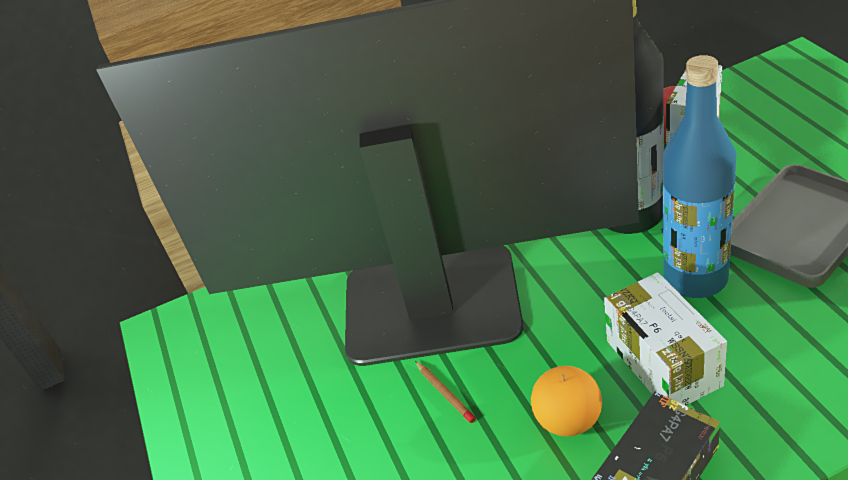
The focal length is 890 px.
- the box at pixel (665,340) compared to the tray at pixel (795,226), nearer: The box
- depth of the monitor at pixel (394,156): 93cm
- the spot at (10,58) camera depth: 392cm
